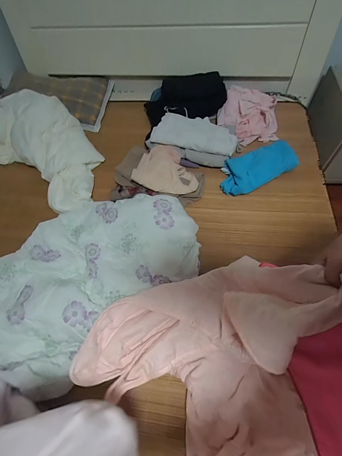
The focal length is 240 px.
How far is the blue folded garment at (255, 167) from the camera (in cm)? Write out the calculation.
Opposite edges: (220, 186), (297, 156)
Real size: about 34.6 cm
Apparent size = sqrt((297 - 220)^2 + (186 - 156)^2) = 83 px
Depth = focal length * real size / apparent size = 240 * 34.6 / 83 = 100.0 cm
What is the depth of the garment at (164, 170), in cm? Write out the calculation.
Opposite edges: (130, 179), (196, 179)
Real size: about 26.9 cm
Apparent size = 196 - 130 = 66 px
Depth = focal length * real size / apparent size = 240 * 26.9 / 66 = 97.8 cm
